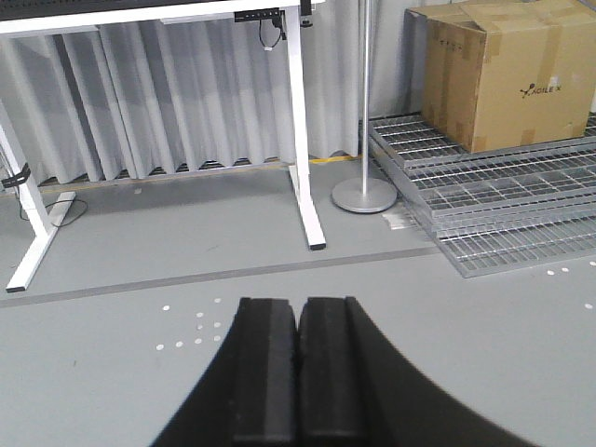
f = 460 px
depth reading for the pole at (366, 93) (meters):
1.7
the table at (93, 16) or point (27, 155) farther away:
point (27, 155)
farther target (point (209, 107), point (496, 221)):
point (209, 107)
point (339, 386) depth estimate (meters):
0.1
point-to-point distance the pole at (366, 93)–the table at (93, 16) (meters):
0.9
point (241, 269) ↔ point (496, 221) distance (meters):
0.9
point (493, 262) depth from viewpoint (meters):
1.6
